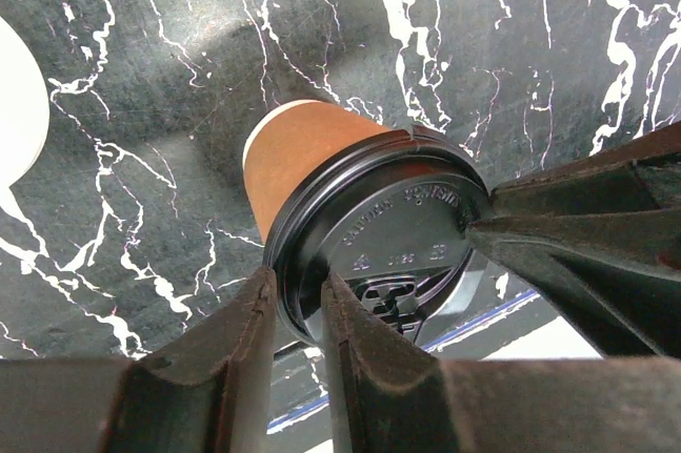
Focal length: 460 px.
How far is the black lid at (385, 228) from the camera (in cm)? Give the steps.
Real size ~ 8.1 cm
Edges: (294, 334), (456, 147)
Apparent size = sqrt((456 - 294)**2 + (334 - 147)**2) = 247 px
Depth = focal length * real size / apparent size = 460 * 8.1 / 247 = 15.1 cm
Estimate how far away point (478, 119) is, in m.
0.267
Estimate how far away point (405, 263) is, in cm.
15.7
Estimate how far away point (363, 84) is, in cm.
22.8
